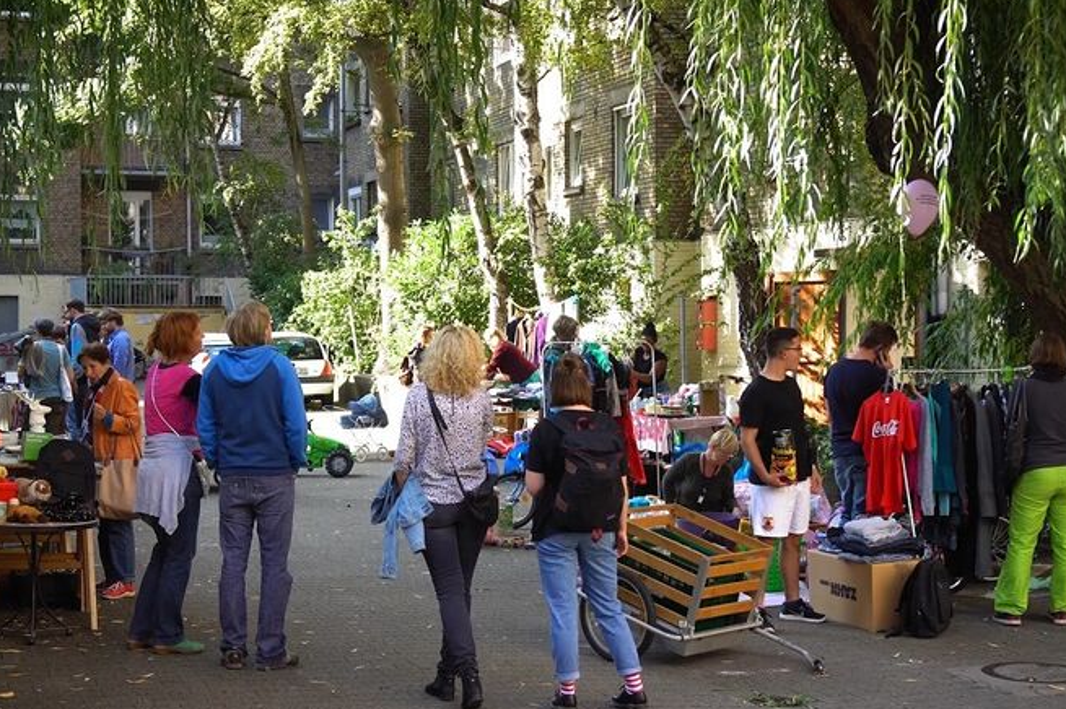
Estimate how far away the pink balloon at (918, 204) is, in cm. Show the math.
Opposite edges: (916, 179), (920, 236)
True span: about 35.4 cm
Span in pixels = sqrt((920 - 916)^2 + (236 - 179)^2) = 57 px
Focal length: about 1670 px
Depth = focal length * true span / span in pixels = 1670 * 35.4 / 57 = 1037.2 cm
